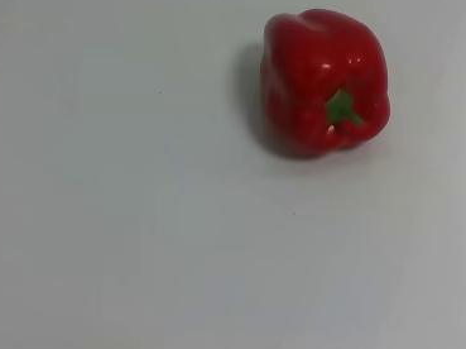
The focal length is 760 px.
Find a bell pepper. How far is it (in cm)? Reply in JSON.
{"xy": [325, 73], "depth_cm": 41.8}
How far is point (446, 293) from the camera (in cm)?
39.6
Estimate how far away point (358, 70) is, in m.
0.423
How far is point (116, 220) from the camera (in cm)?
42.7
